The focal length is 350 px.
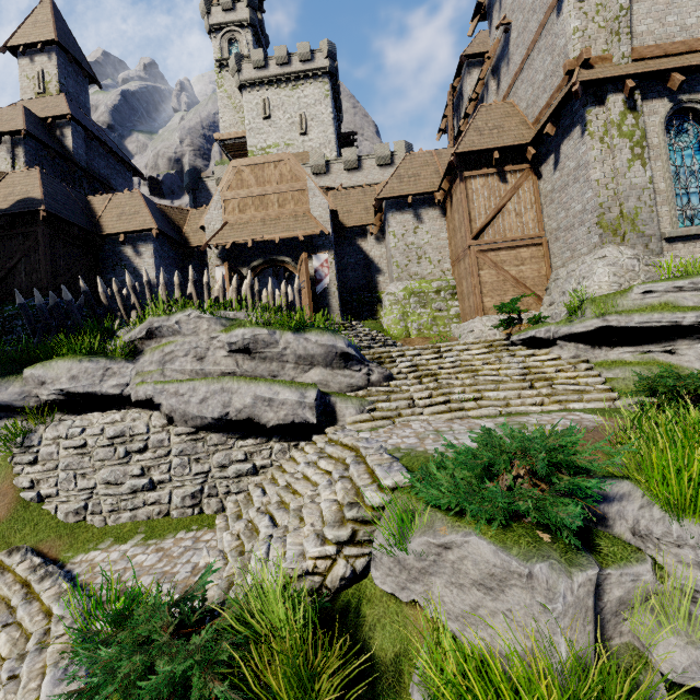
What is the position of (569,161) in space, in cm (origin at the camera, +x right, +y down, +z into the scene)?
(763, -656, 1217)

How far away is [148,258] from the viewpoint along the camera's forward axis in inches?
707

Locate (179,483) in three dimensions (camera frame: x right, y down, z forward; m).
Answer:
(-4.31, 3.39, 8.87)

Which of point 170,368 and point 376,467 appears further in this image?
point 170,368

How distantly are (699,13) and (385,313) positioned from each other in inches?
555

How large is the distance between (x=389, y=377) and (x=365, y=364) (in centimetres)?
98

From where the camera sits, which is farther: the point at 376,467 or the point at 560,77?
the point at 560,77

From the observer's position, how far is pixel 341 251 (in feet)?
67.2

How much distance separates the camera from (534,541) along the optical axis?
10.3ft

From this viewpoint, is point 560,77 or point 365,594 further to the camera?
point 560,77

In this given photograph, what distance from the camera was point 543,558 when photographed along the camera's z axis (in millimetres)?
2982

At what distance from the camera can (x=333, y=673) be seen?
3762 mm

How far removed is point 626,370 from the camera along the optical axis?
30.8 feet

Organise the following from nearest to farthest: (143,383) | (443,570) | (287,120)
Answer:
(443,570) < (143,383) < (287,120)

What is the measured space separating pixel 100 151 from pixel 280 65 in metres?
24.3

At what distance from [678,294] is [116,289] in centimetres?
1683

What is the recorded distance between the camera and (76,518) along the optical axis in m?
8.55

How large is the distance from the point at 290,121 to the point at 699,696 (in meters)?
46.2

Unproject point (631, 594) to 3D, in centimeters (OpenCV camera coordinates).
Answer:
(257, 223, 319)

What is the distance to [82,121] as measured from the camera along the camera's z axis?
22531mm

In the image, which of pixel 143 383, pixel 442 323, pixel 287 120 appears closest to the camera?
pixel 143 383

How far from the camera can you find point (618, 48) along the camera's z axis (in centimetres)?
1095

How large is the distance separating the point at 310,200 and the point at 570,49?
1131 centimetres
